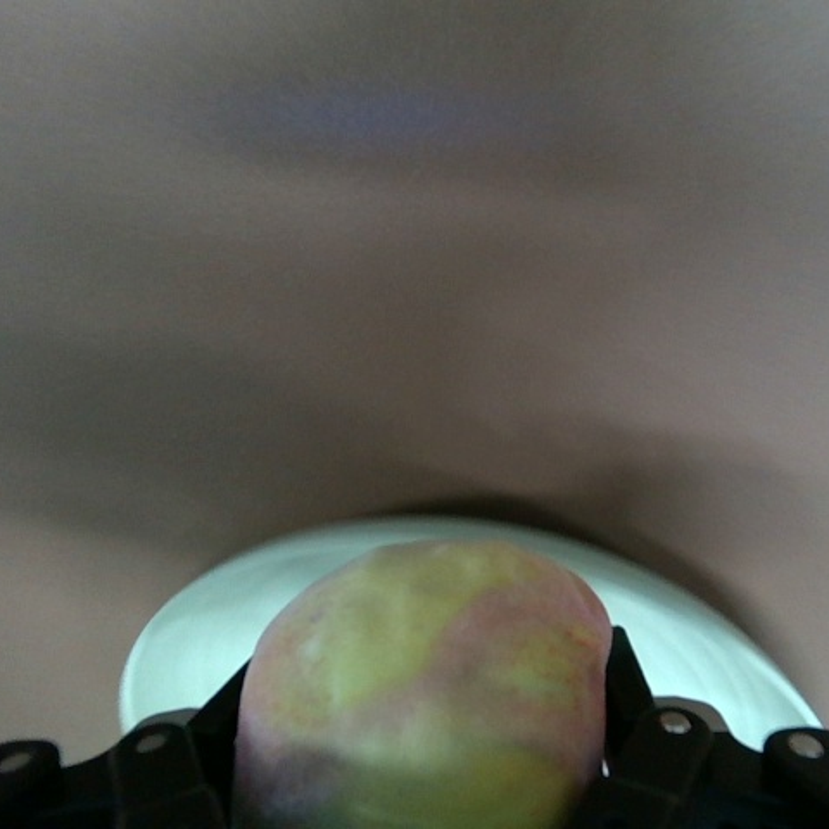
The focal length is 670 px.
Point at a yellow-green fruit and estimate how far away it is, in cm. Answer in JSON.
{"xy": [425, 689], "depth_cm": 10.2}
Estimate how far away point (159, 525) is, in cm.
20.5
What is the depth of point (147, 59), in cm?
13.4
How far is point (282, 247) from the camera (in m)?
0.151
